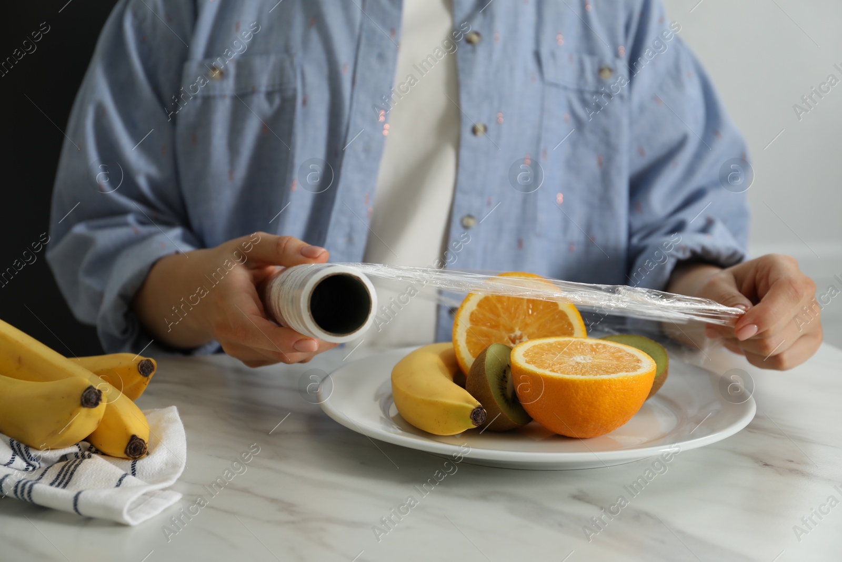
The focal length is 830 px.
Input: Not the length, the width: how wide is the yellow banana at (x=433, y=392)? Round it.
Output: 4 cm
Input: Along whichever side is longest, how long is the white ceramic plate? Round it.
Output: 26 cm
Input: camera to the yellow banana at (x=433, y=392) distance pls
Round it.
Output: 49 cm
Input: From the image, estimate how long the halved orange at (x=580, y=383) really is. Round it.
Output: 8 cm
